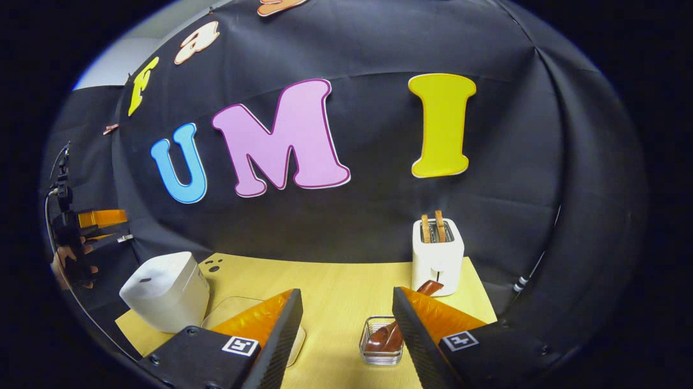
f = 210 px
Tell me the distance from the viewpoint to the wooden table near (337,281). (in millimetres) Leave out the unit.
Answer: 585
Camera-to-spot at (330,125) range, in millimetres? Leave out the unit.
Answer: 457
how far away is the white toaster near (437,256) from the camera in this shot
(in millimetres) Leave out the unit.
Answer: 408
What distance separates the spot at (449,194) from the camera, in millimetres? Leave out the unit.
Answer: 545
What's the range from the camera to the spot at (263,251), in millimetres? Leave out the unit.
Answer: 742
